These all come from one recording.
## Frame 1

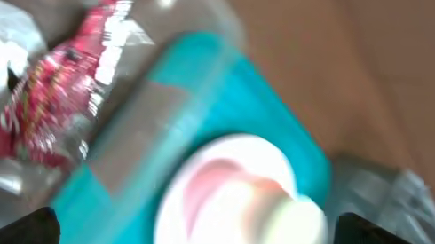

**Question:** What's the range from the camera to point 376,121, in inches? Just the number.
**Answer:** 20.9

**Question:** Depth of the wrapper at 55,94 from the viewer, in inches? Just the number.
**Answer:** 7.4

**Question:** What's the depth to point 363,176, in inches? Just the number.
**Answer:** 15.8

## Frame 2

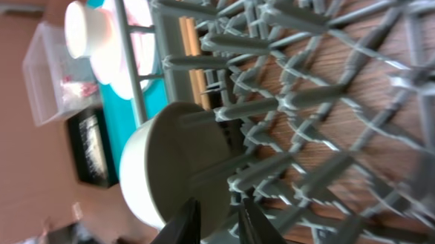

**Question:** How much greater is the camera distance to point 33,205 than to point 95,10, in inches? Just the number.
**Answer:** 20.8

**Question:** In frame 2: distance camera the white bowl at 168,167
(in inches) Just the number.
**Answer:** 7.2

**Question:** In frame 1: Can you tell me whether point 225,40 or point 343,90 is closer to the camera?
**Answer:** point 225,40

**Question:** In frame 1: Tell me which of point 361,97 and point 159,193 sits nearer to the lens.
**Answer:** point 159,193

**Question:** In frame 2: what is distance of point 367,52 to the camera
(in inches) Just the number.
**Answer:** 6.6

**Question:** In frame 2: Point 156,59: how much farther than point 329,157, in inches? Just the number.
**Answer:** 5.5

